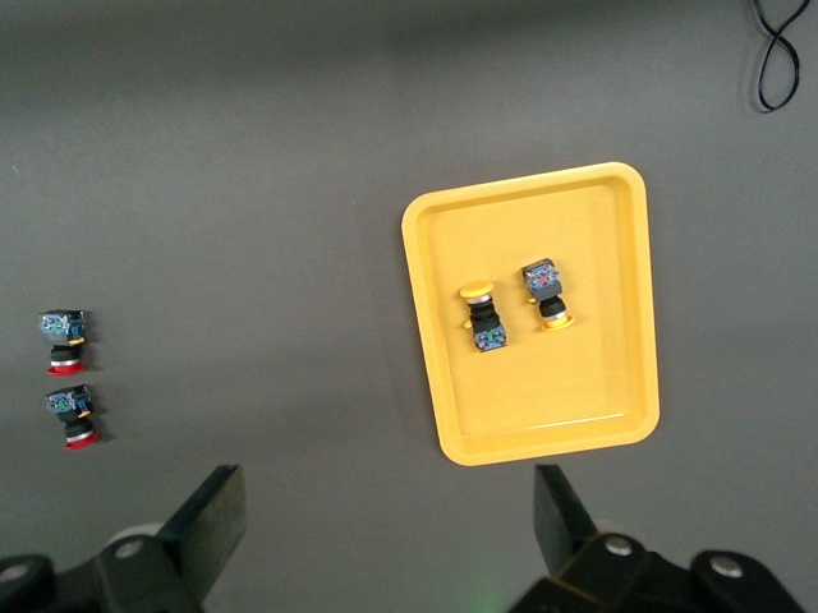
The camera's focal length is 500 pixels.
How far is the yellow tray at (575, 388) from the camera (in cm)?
60.0
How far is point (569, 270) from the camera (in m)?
0.58
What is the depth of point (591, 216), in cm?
56.2
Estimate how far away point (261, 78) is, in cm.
54.5
